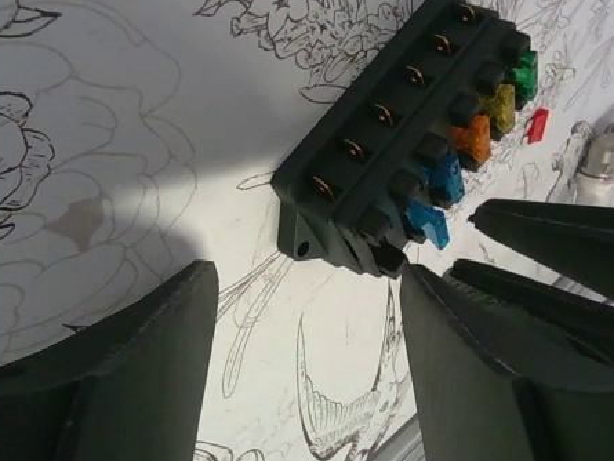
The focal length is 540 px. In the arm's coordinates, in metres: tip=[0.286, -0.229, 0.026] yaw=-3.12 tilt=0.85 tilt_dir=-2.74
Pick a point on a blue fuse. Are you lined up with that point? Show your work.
Blue fuse: at (425, 218)
Where the gripper would land if lowered vertically: (240, 240)
Gap right in the image: about 0.042 m
Gap up in the image: about 0.004 m
Image right, in the arm's axes = (cos(yaw), sin(yaw)) = (cos(-3.12), sin(-3.12)) = (-1.000, -0.022)
Image up, in the arm's axes = (-sin(yaw), cos(yaw)) = (0.022, -1.000)
Move = gap right * image right + gap up * image up = 0.042 * (-1.000, -0.022) + 0.004 * (0.022, -1.000) = (-0.042, -0.005) m
New position = tip + move = (0.286, -0.229) + (-0.042, -0.005) = (0.244, -0.234) m
Length of the move = sqrt((-0.042)^2 + (-0.005)^2) = 0.042 m
Lined up (within 0.02 m)? 0.042 >= 0.02, so no
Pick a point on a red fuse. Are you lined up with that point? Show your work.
Red fuse: at (538, 122)
Where the gripper would land if lowered vertically: (240, 240)
Gap right in the image: about 0.210 m
Gap up in the image: about -0.032 m, ignoring height (the point only appears above the landing spot because of the viewpoint)
Image right, in the arm's axes = (cos(yaw), sin(yaw)) = (cos(-3.12), sin(-3.12)) = (-1.000, -0.022)
Image up, in the arm's axes = (-sin(yaw), cos(yaw)) = (0.022, -1.000)
Move = gap right * image right + gap up * image up = 0.210 * (-1.000, -0.022) + (-0.032) * (0.022, -1.000) = (-0.211, 0.027) m
New position = tip + move = (0.286, -0.229) + (-0.211, 0.027) = (0.075, -0.202) m
Length of the move = sqrt((-0.211)^2 + 0.027^2) = 0.213 m
Lined up (within 0.02 m)? 0.213 >= 0.02, so no
